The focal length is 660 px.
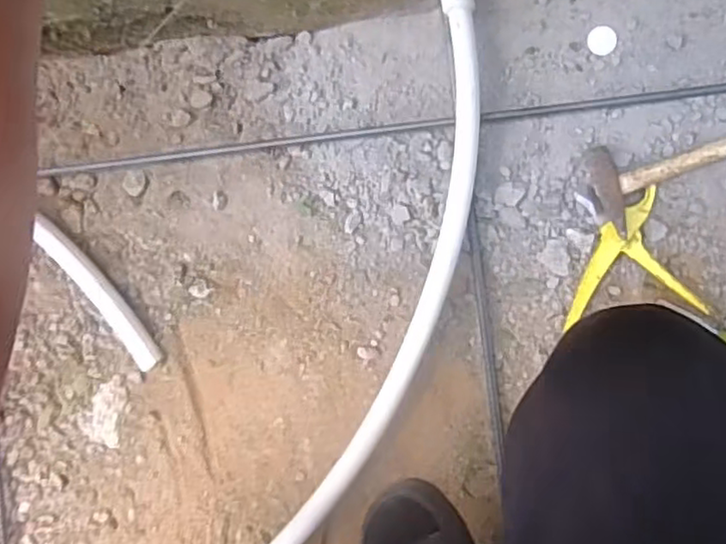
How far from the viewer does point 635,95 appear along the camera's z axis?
644 mm

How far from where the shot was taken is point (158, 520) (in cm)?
87.0

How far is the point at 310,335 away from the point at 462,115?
1.018 ft

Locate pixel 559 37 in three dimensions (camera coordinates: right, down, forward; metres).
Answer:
(0.215, -0.258, 0.667)

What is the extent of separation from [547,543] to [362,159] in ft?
1.577

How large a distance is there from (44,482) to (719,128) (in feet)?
2.892

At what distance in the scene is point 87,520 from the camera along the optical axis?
0.890 metres

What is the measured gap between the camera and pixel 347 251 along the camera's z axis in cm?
77.3

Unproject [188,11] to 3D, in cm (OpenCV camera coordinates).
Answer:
(-17.8, -27.4, 69.2)

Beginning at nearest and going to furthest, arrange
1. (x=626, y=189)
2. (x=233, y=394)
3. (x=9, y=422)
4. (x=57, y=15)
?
1. (x=626, y=189)
2. (x=57, y=15)
3. (x=233, y=394)
4. (x=9, y=422)

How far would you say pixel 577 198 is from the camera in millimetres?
676

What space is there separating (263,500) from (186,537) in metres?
0.102

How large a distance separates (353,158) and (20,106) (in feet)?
1.813

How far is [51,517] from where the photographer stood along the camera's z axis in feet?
3.004

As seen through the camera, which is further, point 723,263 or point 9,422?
point 9,422

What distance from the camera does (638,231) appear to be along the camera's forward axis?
650 mm

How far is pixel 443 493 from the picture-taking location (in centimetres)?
75.5

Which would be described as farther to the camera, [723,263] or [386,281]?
[386,281]

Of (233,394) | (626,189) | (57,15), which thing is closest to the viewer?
(626,189)

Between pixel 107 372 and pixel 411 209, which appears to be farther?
pixel 107 372

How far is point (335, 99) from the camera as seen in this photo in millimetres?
755

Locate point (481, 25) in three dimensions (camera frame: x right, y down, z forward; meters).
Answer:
(0.132, -0.275, 0.688)
